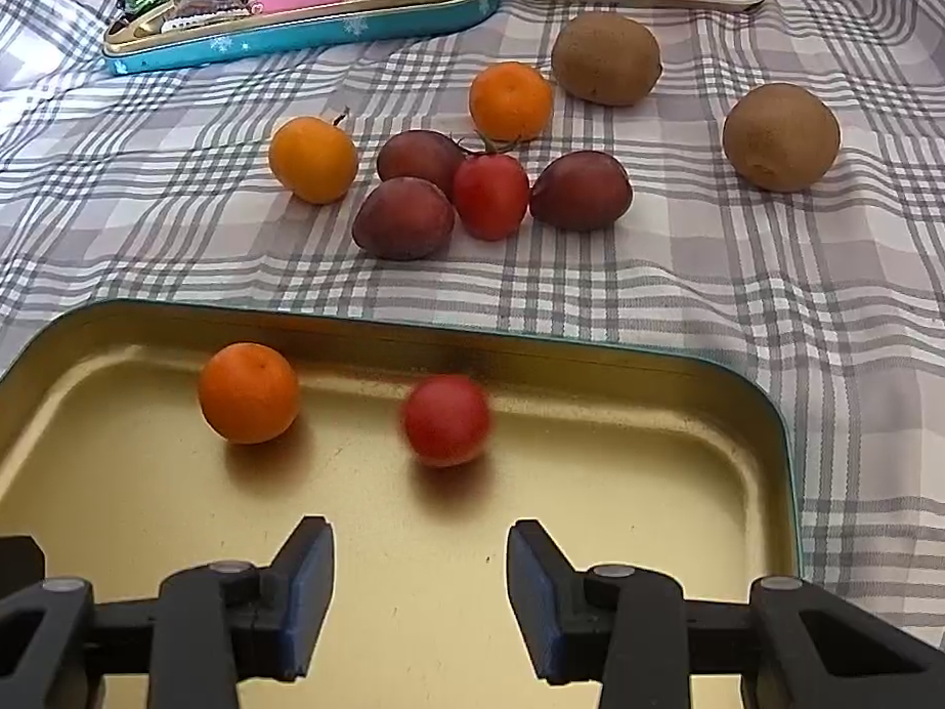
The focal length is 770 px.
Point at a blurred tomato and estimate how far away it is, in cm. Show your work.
Location: (444, 421)
Edges: (439, 375), (453, 468)
Size in pixels = √((453 - 439)² + (468 - 375)²) = 94 px
Physical size ≈ 3.3 cm
Depth = focal length · physical size / size in pixels = 770 · 3.3 / 94 = 27.0 cm
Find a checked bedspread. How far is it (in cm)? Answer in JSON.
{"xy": [915, 313], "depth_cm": 27.1}
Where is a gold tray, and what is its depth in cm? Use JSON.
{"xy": [421, 608], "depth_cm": 24.6}
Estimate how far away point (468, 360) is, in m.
0.295
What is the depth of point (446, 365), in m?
0.299
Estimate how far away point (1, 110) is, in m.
0.515
